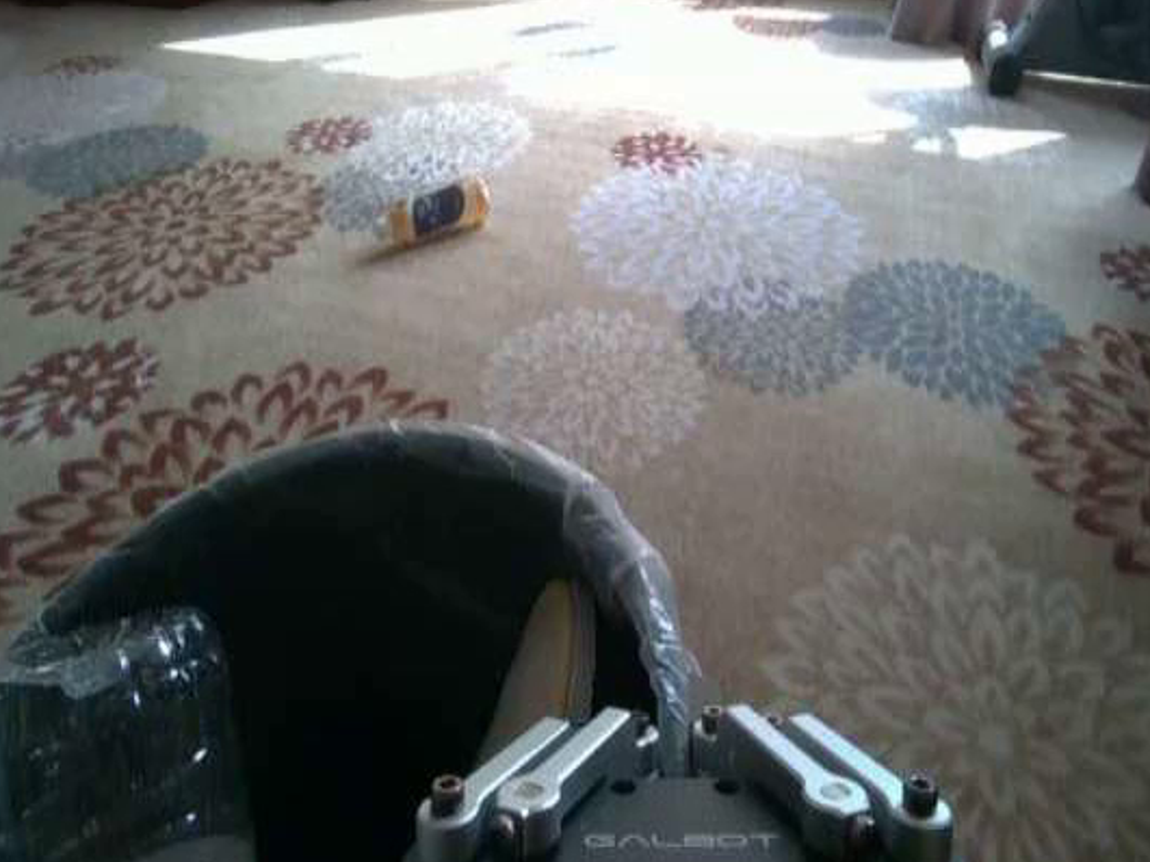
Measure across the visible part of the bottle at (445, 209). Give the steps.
Real size ≈ 20.4 cm
Edge pixels: (382, 229), (488, 197)
Apparent size = √((488 − 382)² + (229 − 197)²) = 111 px
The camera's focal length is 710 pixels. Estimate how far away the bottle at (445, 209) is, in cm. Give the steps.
Depth = focal length × real size / apparent size = 710 × 20.4 / 111 = 130.5 cm
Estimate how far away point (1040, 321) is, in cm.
117.2
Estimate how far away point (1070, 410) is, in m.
1.017
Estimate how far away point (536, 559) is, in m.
0.220
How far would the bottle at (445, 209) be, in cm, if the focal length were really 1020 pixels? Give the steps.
Depth = focal length × real size / apparent size = 1020 × 20.4 / 111 = 187.5 cm
